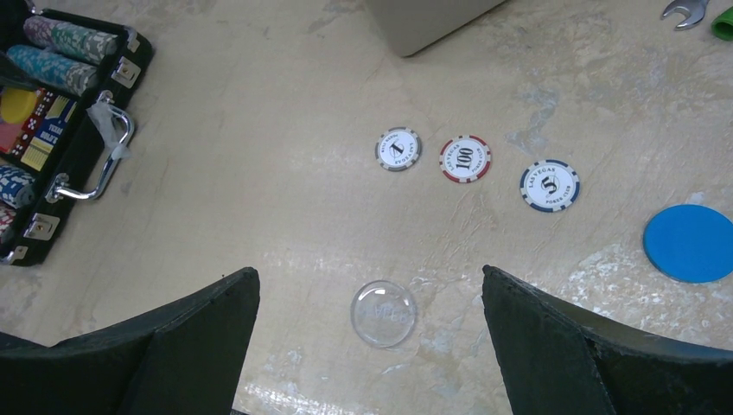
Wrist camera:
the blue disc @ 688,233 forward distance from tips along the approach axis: 7.0 centimetres
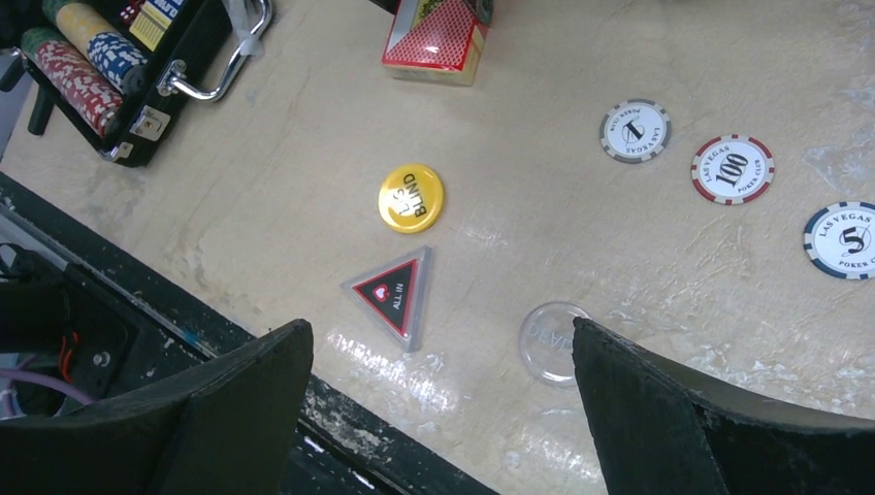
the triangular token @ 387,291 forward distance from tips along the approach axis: 11.0 centimetres
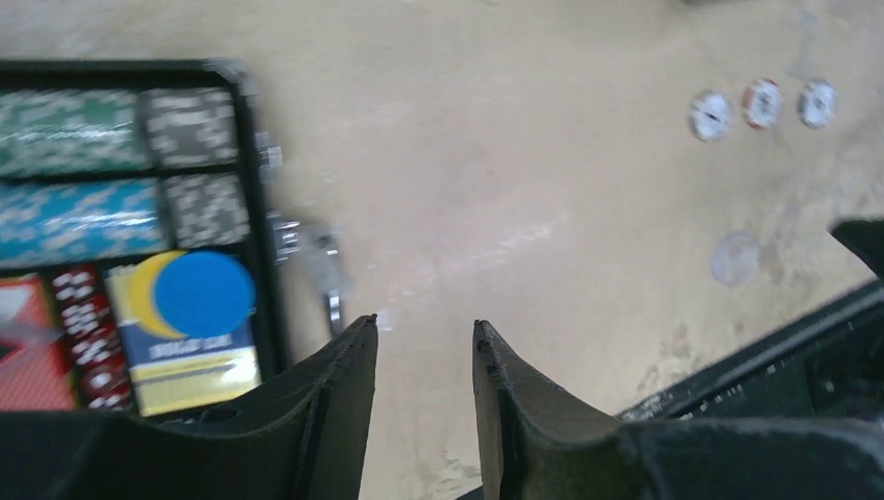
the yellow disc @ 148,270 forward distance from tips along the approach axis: 7.2 centimetres
